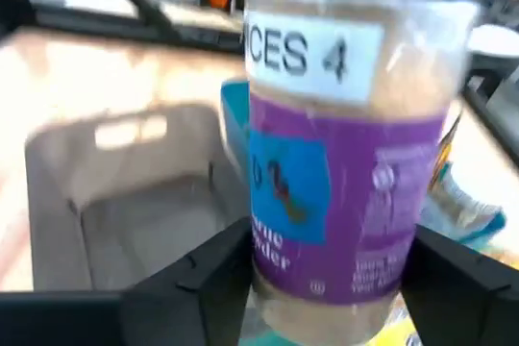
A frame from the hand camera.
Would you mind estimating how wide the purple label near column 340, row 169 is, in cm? Probably around 4.1 cm.
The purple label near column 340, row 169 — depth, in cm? About 6.3 cm from the camera.
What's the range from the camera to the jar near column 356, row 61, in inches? Looks like 2.2 in.
